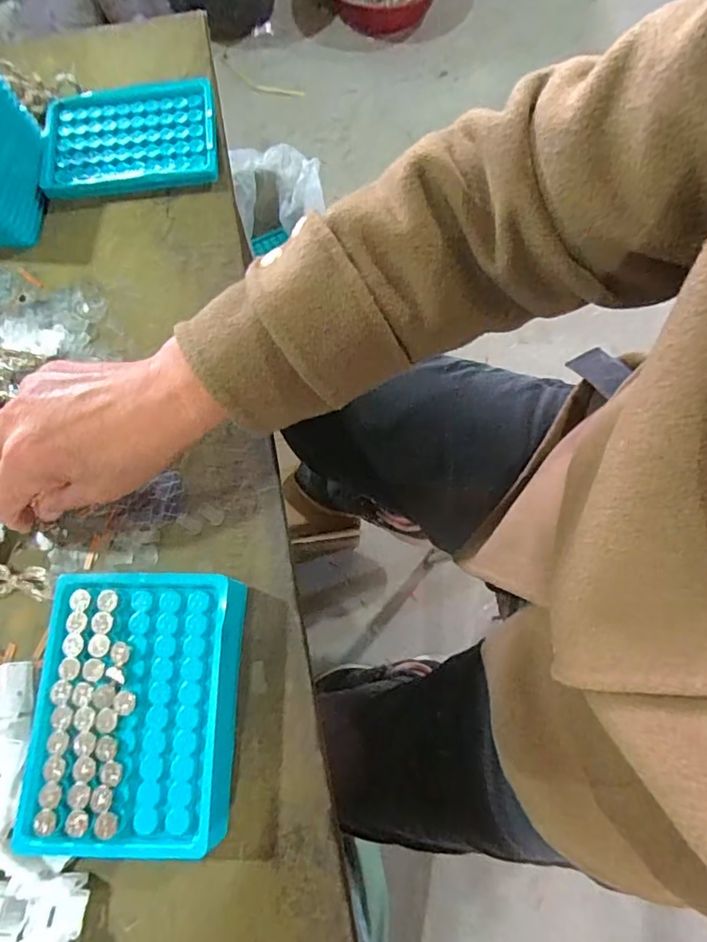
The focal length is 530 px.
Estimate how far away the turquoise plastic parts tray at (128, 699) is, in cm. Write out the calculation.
Edge pixels: (128, 573), (128, 860)
True size ≈ 15.4 cm
Size in pixels = 860 - 573 = 287 px
Depth = focal length · true size / size in pixels = 530 · 15.4 / 287 = 28.4 cm
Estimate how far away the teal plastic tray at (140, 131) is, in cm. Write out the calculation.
Edge pixels: (42, 156), (217, 136)
True size ≈ 13.9 cm
Size in pixels = √((217 - 42)² + (156 - 136)²) = 176 px
Depth = focal length · true size / size in pixels = 530 · 13.9 / 176 = 41.9 cm
